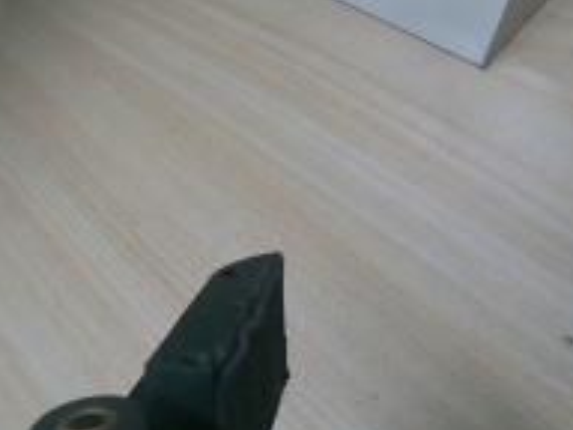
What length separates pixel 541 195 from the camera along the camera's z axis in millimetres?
150

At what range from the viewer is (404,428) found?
0.136m

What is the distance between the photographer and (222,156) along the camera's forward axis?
0.642ft

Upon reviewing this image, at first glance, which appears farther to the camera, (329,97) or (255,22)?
(255,22)

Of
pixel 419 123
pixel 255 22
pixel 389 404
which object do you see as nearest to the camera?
pixel 389 404

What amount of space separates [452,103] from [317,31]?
2.16 inches

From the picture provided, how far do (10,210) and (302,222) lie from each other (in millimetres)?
100

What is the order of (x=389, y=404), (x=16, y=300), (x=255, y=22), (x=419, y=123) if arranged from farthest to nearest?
(x=255, y=22) > (x=16, y=300) > (x=419, y=123) > (x=389, y=404)

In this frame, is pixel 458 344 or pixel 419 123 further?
pixel 419 123

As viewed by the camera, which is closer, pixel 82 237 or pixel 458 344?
pixel 458 344

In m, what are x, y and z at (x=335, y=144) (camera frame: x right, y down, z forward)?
(0.014, -0.019, 0.182)

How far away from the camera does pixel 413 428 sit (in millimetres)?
135

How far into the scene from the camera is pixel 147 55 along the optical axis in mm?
232

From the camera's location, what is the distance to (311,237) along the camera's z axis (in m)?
0.170

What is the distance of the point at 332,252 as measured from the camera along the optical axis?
0.541ft

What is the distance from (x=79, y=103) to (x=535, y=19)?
0.490 ft

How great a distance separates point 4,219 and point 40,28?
84mm

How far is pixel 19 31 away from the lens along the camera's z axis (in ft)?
0.877

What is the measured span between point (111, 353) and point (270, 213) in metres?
0.055

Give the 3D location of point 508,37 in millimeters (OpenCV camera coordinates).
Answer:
(62, -49, 175)

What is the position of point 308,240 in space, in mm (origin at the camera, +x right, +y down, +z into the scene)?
(6, 7, 169)

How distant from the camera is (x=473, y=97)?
0.172 metres

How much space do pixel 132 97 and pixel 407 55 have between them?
0.301ft
